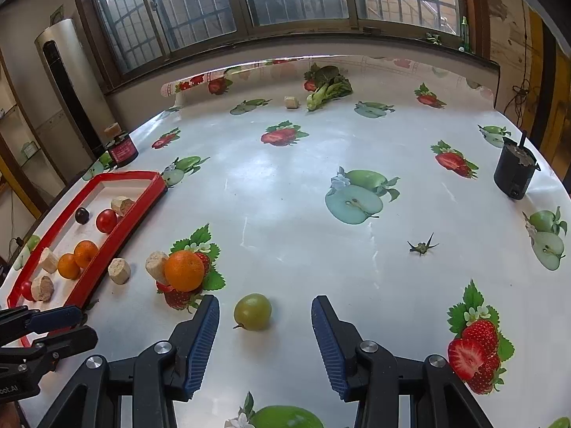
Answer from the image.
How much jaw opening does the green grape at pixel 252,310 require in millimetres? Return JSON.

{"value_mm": 27}

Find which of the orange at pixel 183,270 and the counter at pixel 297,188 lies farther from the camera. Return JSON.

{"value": "counter"}

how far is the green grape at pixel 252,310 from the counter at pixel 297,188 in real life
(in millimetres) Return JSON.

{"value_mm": 152}

